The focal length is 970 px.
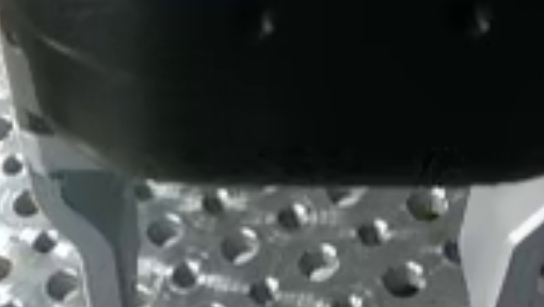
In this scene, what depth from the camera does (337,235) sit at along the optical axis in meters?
0.224

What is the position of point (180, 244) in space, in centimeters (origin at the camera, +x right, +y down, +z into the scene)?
(-2.2, 2.2, 23.2)

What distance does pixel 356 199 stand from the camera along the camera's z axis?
0.747 ft

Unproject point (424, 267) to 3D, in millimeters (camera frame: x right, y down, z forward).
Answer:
(34, 25, 215)

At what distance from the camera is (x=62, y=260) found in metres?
0.238

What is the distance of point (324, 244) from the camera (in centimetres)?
22.4

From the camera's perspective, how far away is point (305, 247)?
224mm

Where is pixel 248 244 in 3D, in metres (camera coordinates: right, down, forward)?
(-0.006, 0.022, 0.229)

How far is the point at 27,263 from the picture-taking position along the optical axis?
0.239 meters

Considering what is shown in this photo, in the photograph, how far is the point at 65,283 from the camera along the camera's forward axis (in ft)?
0.768

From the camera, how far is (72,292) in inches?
9.13

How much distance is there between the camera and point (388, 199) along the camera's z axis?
0.742ft
